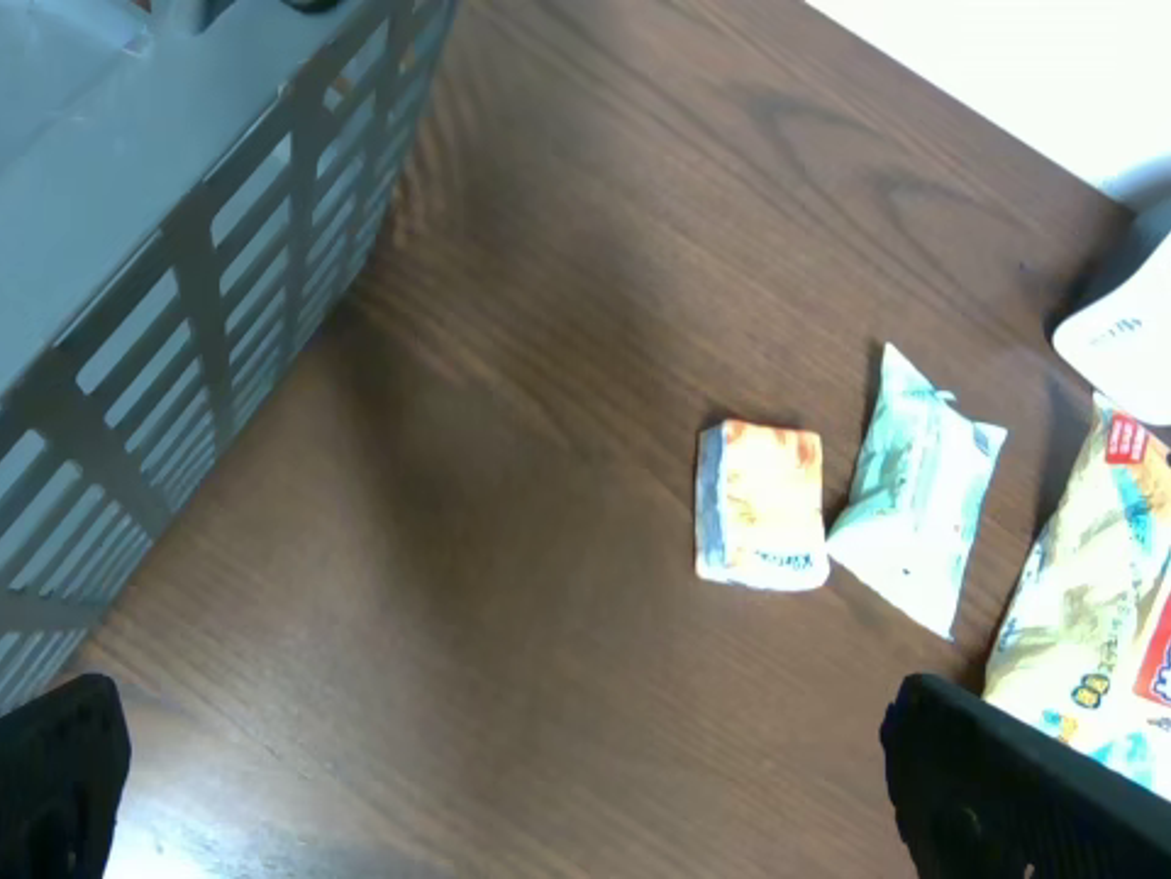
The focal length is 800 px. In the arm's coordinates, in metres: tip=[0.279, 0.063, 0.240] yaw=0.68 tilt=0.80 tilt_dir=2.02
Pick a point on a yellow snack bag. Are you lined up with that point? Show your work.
Yellow snack bag: pixel (1130, 667)
Going straight down, the gripper lands at: (350, 706)
Error right in the picture ≈ 0.335 m
Error up in the picture ≈ 0.020 m
Picture right, in the arm's axes = (cos(yaw), sin(yaw)) = (cos(0.68), sin(0.68)) = (0.778, 0.629)
Picture up, in the arm's axes = (-sin(yaw), cos(yaw)) = (-0.629, 0.778)
Move = error right · picture right + error up · picture up = 0.335 · (0.778, 0.629) + 0.020 · (-0.629, 0.778) = (0.248, 0.226) m
Goal = tip + move = (0.279, 0.063) + (0.248, 0.226) = (0.527, 0.289) m
Distance to move = √(0.248² + 0.226²) = 0.336 m
Lined up (within 0.02 m)? 0.336 ≥ 0.02, so no
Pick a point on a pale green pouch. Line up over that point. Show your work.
Pale green pouch: pixel (901, 535)
Going straight down, the gripper lands at: (350, 706)
Error right in the picture ≈ 0.242 m
Error up in the picture ≈ 0.077 m
Picture right, in the arm's axes = (cos(yaw), sin(yaw)) = (cos(0.68), sin(0.68)) = (0.778, 0.629)
Picture up, in the arm's axes = (-sin(yaw), cos(yaw)) = (-0.629, 0.778)
Move = error right · picture right + error up · picture up = 0.242 · (0.778, 0.629) + 0.077 · (-0.629, 0.778) = (0.140, 0.212) m
Goal = tip + move = (0.279, 0.063) + (0.140, 0.212) = (0.419, 0.275) m
Distance to move = √(0.140² + 0.212²) = 0.254 m
Lined up to begin with (within 0.02 m)? 0.254 ≥ 0.02, so no
